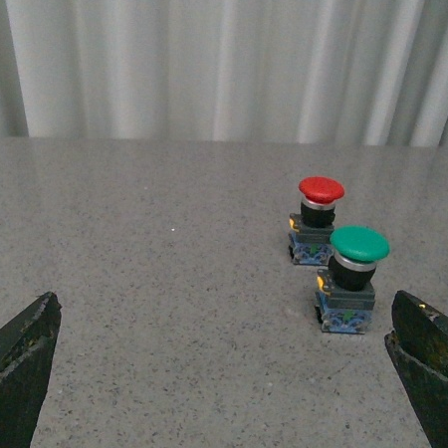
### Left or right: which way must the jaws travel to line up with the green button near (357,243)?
From what I can see, right.

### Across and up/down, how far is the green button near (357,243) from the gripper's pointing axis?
Shift 10.5cm to the right and 7.6cm down.

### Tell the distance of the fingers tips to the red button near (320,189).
I estimate 26.0cm.

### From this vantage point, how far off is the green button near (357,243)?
The depth is 25.8cm.

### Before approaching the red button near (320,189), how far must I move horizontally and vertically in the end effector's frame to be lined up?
Move the gripper 10.7cm to the right and 8.0cm down.

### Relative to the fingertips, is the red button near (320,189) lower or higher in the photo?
The red button near (320,189) is higher in the photo.

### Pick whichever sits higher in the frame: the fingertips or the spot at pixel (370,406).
In the frame, the fingertips appear higher than the spot at pixel (370,406).

